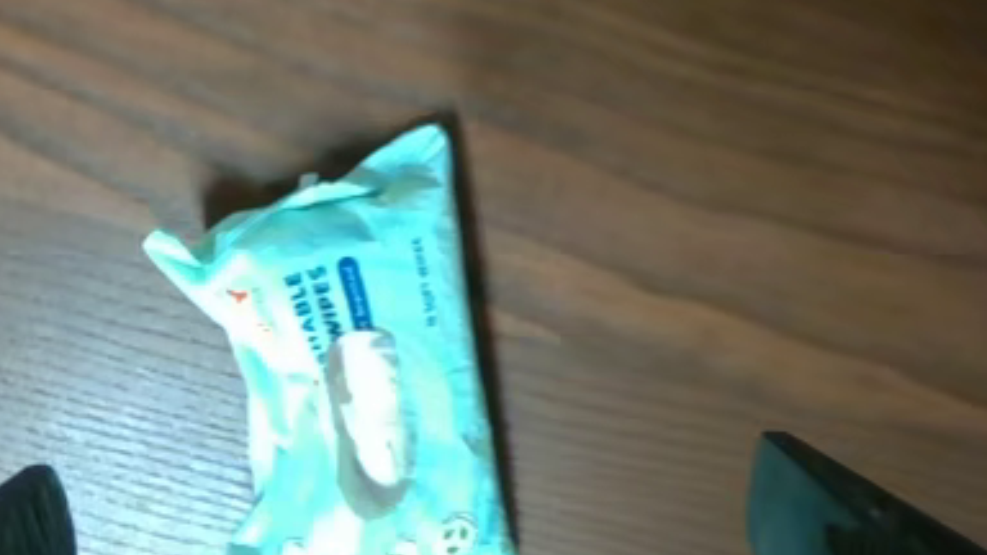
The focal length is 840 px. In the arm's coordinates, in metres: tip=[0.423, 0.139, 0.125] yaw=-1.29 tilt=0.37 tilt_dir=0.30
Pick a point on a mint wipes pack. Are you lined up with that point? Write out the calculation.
Mint wipes pack: pixel (325, 276)
Spot straight below the gripper: (393, 346)
Offset right in the image ~ -0.016 m
Offset up in the image ~ 0.016 m
Image right, in the arm's axes = (cos(yaw), sin(yaw)) = (cos(-1.29), sin(-1.29)) = (0.277, -0.961)
Image up, in the arm's axes = (-sin(yaw), cos(yaw)) = (0.961, 0.277)
Move = offset right * image right + offset up * image up = -0.016 * (0.277, -0.961) + 0.016 * (0.961, 0.277) = (0.011, 0.020) m
Target = tip + move = (0.423, 0.139) + (0.011, 0.020) = (0.434, 0.159) m
Distance to move = sqrt(0.011**2 + 0.020**2) = 0.023 m
Lined up (within 0.02 m)? 0.023 >= 0.02, so no
